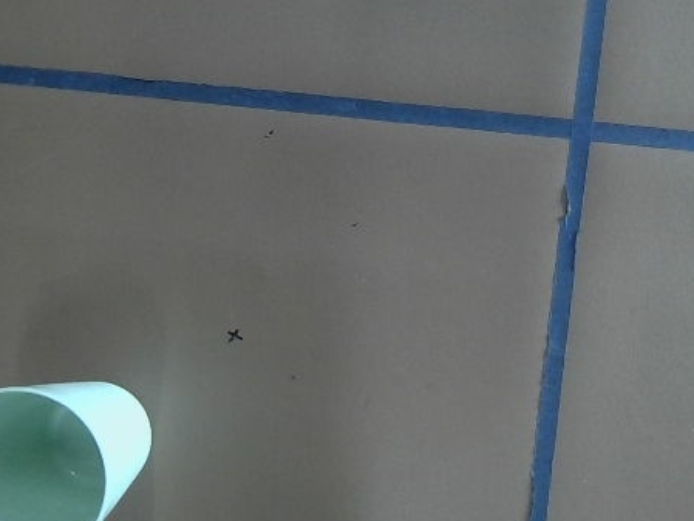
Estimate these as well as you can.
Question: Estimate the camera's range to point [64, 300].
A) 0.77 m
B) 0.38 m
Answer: B

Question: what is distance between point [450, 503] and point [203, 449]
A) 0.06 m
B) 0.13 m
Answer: B

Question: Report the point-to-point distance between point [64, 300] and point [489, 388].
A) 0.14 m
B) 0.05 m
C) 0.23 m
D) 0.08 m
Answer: C

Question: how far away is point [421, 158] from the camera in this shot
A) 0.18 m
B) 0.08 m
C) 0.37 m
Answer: C

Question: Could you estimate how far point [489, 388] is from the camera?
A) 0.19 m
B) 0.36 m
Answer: B

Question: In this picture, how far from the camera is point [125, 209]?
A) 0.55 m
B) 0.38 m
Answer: B

